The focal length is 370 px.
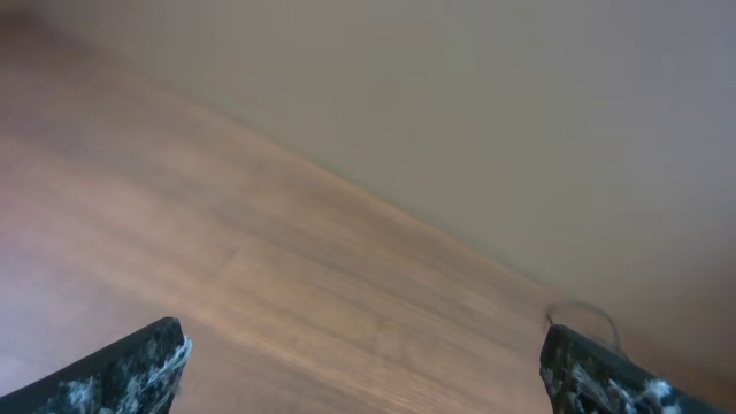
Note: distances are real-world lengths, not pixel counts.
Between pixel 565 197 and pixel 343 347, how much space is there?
1.580 ft

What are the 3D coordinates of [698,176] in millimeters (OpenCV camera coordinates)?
(531, -51, 594)

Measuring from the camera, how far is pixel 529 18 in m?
0.516

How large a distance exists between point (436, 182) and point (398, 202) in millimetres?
75

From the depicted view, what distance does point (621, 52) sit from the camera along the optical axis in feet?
1.717

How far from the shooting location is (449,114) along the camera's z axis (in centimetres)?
58.8

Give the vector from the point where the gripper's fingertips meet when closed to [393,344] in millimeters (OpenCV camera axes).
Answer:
(26, 105, 284)

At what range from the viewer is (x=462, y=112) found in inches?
22.98

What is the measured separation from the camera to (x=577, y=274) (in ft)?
2.288

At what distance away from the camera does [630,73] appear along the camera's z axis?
1.754ft

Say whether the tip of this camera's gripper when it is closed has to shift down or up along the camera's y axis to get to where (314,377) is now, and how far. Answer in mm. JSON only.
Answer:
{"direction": "down", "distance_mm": 105}

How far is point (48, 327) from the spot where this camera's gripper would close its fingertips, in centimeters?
25.4

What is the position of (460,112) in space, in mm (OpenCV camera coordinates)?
(144, -150, 584)

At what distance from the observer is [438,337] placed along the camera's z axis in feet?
1.387

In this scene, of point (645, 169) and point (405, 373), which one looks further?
point (645, 169)

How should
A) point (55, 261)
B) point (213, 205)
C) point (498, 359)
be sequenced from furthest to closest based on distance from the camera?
1. point (498, 359)
2. point (213, 205)
3. point (55, 261)

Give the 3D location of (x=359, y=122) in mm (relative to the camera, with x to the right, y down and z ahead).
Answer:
(-15, -139, 607)

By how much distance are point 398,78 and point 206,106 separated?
0.313 m

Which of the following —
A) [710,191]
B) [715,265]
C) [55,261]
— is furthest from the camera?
[715,265]

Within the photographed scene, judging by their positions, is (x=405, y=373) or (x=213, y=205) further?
(x=213, y=205)

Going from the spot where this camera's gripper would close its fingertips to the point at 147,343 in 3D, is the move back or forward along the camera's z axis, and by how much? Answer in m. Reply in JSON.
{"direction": "back", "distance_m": 0.017}

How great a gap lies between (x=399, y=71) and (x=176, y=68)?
35.5 centimetres

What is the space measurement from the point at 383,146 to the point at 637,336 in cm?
61.8

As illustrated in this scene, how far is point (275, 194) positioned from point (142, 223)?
0.175 metres

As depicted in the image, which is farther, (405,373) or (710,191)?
(710,191)

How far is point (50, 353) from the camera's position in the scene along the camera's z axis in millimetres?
227

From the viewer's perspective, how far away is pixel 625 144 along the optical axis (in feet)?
1.908
